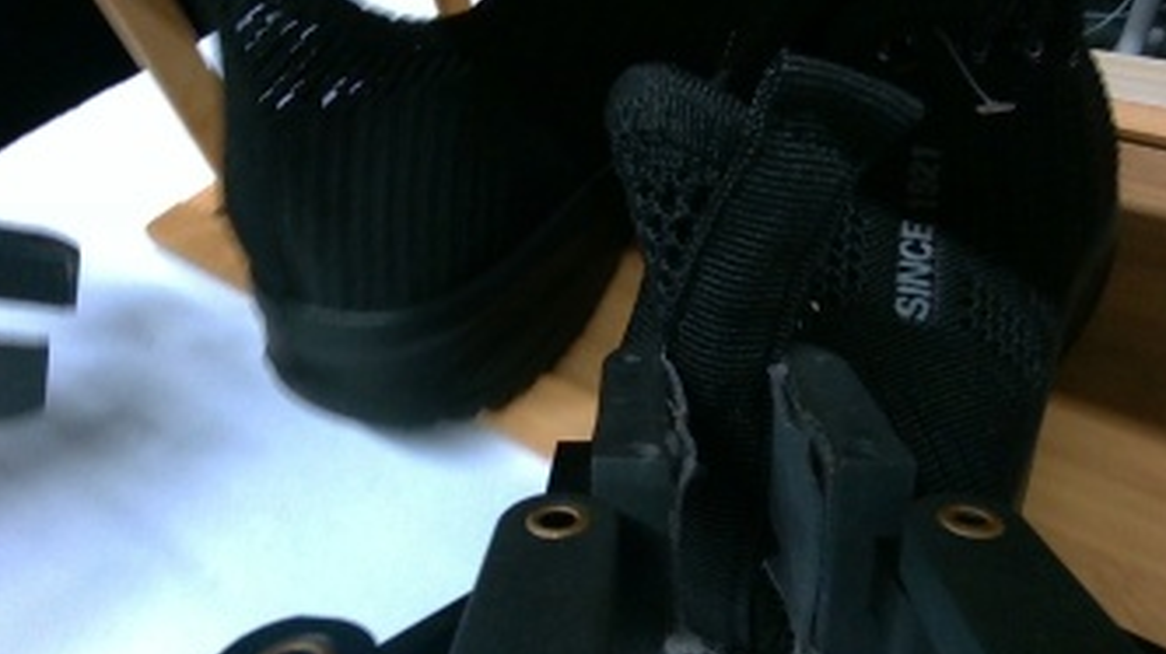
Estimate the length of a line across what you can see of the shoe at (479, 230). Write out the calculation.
Actual span ≈ 10.3 cm
Opposite edges: (479, 5), (479, 410)
Span in the image = 410 − 5 = 405 px
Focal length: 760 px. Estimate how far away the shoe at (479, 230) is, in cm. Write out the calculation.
Depth = focal length × actual span / span in the image = 760 × 10.3 / 405 = 19.3 cm
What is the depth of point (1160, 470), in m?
0.183
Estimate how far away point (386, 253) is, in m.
0.182
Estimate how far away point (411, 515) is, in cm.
20.7
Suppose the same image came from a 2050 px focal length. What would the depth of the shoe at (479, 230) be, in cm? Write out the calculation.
Depth = focal length × actual span / span in the image = 2050 × 10.3 / 405 = 52.1 cm
